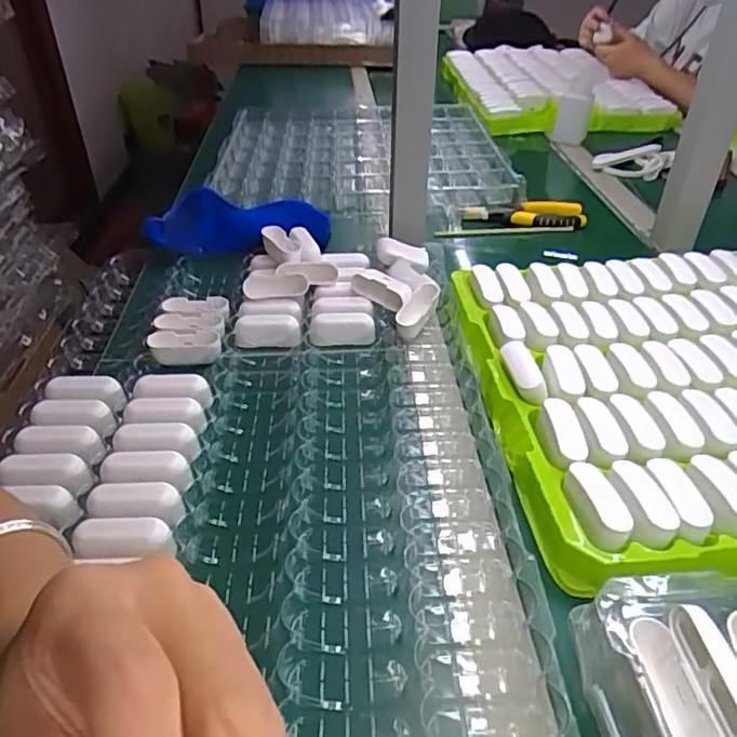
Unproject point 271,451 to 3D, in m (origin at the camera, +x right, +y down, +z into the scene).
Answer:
(-0.078, 0.066, 0.486)

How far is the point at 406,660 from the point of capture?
1.168ft

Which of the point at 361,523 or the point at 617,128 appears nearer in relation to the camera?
the point at 361,523

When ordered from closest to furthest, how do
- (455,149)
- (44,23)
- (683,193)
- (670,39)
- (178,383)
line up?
(178,383) < (683,193) < (455,149) < (670,39) < (44,23)

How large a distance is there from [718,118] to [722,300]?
217mm

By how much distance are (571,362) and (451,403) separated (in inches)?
4.40

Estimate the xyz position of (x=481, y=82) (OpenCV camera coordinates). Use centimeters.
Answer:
(28.5, -72.1, 152.8)

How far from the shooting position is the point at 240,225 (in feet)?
2.494

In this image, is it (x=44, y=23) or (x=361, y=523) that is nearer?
(x=361, y=523)

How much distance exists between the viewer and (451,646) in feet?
1.183

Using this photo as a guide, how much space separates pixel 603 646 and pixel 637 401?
0.209m

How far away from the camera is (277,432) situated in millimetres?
495

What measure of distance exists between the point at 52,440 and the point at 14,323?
2.341 ft

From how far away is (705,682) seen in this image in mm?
292

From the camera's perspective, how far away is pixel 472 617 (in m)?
0.377

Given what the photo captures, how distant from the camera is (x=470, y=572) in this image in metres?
0.400

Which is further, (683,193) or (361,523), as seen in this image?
(683,193)

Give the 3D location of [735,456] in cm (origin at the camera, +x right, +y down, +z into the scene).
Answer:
(27.0, 6.5, 44.6)

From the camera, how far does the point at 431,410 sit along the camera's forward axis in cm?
52.6

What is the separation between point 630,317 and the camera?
0.594 meters

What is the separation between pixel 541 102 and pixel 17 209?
3.338 feet

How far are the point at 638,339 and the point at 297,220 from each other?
39.3 cm

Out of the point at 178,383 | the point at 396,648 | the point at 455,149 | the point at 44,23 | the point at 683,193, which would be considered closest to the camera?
the point at 396,648
